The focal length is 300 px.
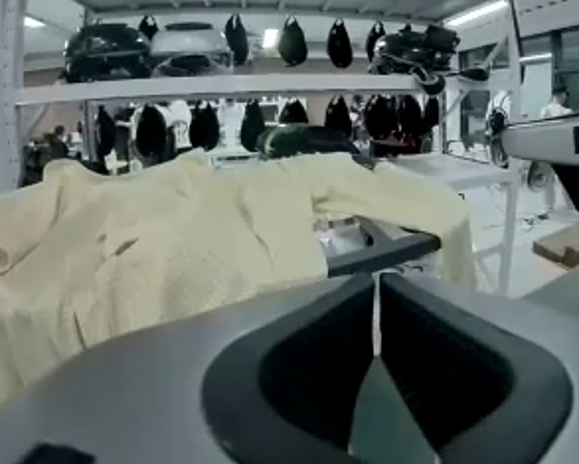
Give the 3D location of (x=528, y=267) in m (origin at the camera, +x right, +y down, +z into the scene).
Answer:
(1.896, 0.433, 2.045)

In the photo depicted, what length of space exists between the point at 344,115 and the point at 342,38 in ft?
1.406

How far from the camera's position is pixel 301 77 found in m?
0.861

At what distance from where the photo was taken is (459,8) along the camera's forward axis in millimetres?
1029

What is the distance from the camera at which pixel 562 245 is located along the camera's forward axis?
1.914 metres

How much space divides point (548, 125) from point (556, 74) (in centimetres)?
536.6

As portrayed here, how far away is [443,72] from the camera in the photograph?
91.2 cm

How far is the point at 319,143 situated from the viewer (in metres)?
1.022

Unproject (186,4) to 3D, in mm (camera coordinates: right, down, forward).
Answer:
(-565, -1027, 1176)

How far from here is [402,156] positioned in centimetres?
161.6

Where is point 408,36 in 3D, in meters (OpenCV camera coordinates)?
(0.467, -0.790, 0.972)

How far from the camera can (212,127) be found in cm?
144.5

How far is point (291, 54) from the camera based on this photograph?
4.347ft

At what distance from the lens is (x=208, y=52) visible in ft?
2.952

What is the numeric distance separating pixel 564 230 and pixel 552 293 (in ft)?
4.855

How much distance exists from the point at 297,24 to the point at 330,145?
2.651 feet
